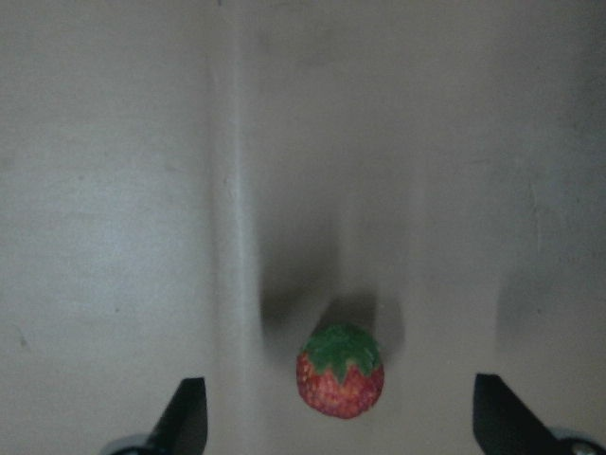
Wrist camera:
### depth from camera for the red strawberry at pixel (x=339, y=367)
Roughly is fine.
Around 6 inches.

### which way in the cam pic up or down so the jaws face the red strawberry at pixel (x=339, y=367)
Up.

